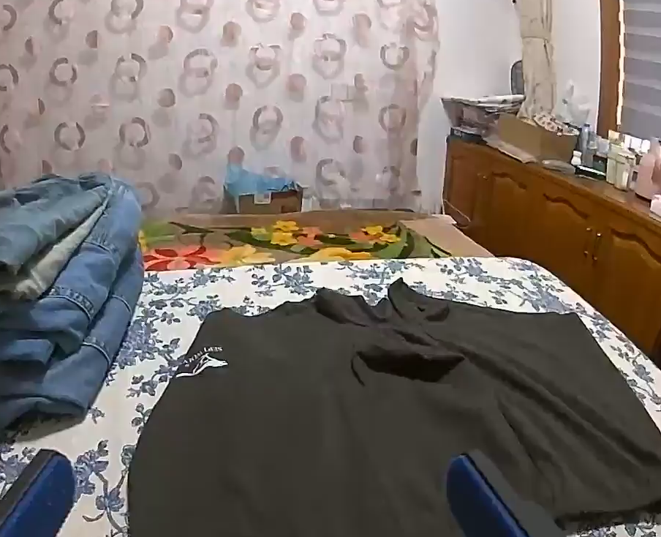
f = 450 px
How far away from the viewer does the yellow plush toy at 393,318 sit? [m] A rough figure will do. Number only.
Can't see any yellow plush toy.

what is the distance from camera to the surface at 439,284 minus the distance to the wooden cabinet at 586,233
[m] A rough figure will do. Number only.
-1.0

